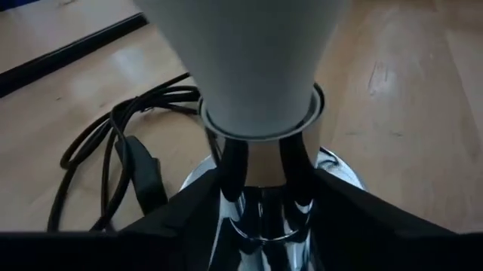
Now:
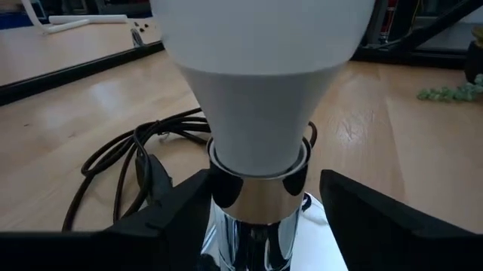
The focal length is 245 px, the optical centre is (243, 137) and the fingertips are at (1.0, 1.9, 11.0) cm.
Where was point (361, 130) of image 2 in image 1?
[413, 74]
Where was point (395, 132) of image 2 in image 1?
[460, 72]
